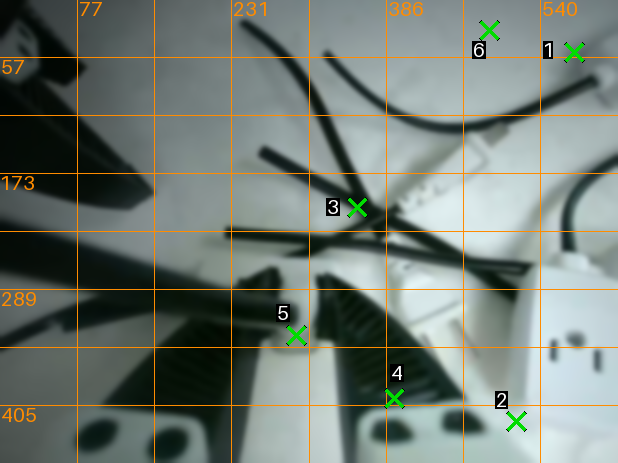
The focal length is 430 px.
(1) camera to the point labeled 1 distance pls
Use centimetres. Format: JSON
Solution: {"value_cm": 21.0}
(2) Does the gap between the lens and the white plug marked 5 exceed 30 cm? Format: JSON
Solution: {"value": false}
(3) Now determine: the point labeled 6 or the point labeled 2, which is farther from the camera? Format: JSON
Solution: {"value": "point labeled 6"}
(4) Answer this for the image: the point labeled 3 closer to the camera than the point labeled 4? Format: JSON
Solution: {"value": false}
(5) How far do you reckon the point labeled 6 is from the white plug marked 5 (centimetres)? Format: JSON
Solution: {"value_cm": 18.0}
